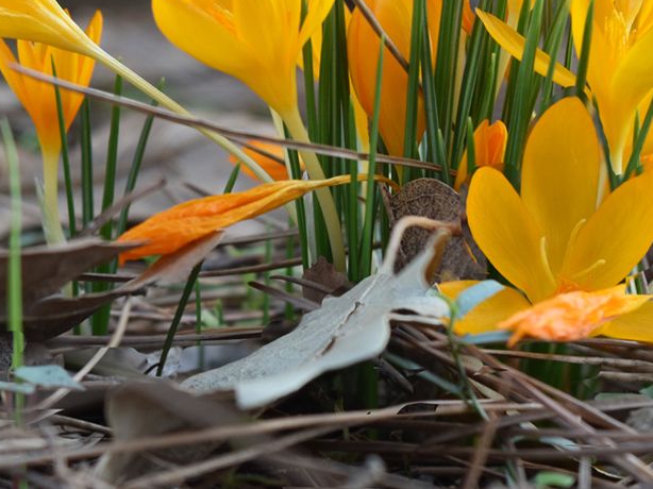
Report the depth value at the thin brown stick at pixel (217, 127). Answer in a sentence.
The thin brown stick at pixel (217, 127) is at a depth of 35.7 cm.
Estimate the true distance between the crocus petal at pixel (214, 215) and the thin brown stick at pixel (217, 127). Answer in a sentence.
The 3D distance between the crocus petal at pixel (214, 215) and the thin brown stick at pixel (217, 127) comes to 2.0 cm.
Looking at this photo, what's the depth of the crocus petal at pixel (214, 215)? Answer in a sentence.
Seen from the camera, the crocus petal at pixel (214, 215) lies at a depth of 35.1 cm.
